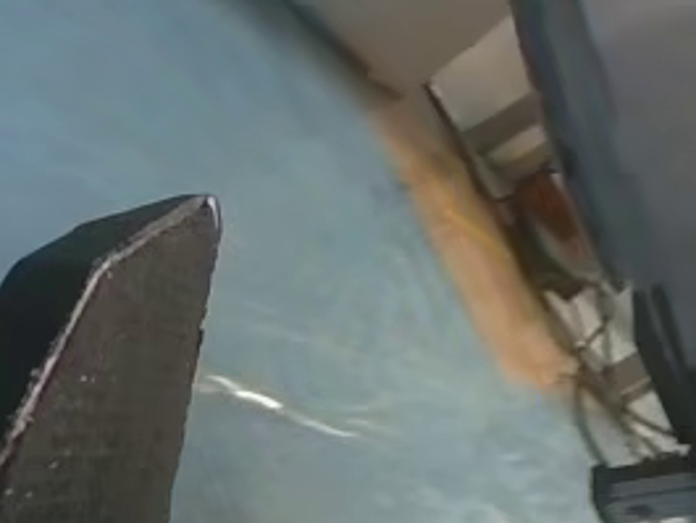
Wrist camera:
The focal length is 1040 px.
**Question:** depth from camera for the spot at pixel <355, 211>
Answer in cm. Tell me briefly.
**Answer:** The distance from the camera to the spot at pixel <355, 211> is 62.6 cm.

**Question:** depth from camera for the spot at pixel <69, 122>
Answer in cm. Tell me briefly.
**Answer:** The distance from the camera to the spot at pixel <69, 122> is 35.9 cm.

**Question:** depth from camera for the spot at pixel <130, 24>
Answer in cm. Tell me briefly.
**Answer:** The distance from the camera to the spot at pixel <130, 24> is 47.1 cm.

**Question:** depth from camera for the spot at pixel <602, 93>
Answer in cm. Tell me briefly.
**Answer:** The distance from the camera to the spot at pixel <602, 93> is 12.9 cm.

